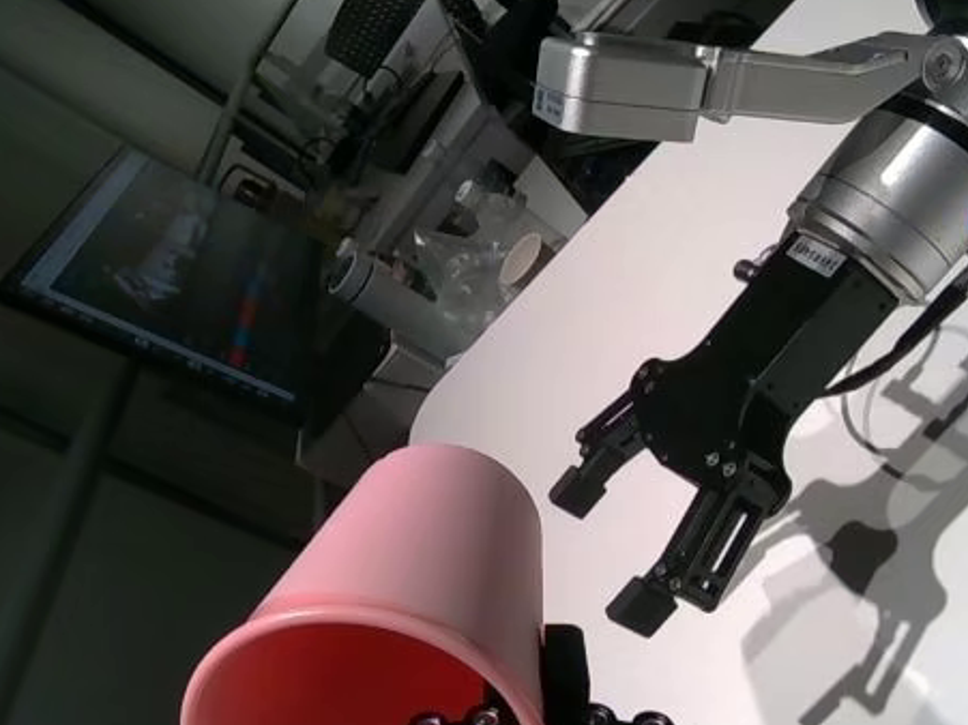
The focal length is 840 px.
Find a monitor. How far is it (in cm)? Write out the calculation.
Pixel: (177, 297)
Opposite edges: (58, 221), (313, 323)
Size in the image = √((313 − 58)² + (323 − 221)²) = 275 px
Actual size ≈ 36.2 cm
Depth = focal length × actual size / size in the image = 840 × 36.2 / 275 = 110.6 cm
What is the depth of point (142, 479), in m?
1.364
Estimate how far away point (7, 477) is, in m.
1.201
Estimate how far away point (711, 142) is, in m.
0.638
